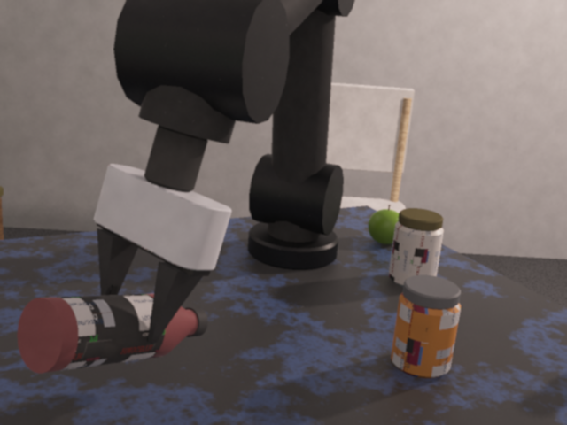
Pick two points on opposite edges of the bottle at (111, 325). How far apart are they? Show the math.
Physical size: about 5.9 cm
Edge pixels: (108, 295), (116, 362)
Size in the image = sqrt((116 - 108)^2 + (362 - 295)^2) = 67 px
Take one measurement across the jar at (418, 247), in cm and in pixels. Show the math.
Physical size: about 6.7 cm
Edge pixels: (392, 244), (439, 251)
Size in the image = sqrt((439 - 392)^2 + (251 - 244)^2) = 48 px
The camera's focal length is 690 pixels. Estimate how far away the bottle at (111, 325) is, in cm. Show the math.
Distance from the camera = focal length * physical size / size in the image = 690 * 5.9 / 67 = 60.8 cm
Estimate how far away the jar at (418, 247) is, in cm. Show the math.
Distance from the camera = focal length * physical size / size in the image = 690 * 6.7 / 48 = 96.3 cm
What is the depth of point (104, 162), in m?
3.076
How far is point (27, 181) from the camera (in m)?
3.088
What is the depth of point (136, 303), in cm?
62.1
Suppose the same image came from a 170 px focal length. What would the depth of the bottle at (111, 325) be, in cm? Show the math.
Distance from the camera = focal length * physical size / size in the image = 170 * 5.9 / 67 = 15.0 cm
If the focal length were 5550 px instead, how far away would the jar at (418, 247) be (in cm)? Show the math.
Distance from the camera = focal length * physical size / size in the image = 5550 * 6.7 / 48 = 774.7 cm
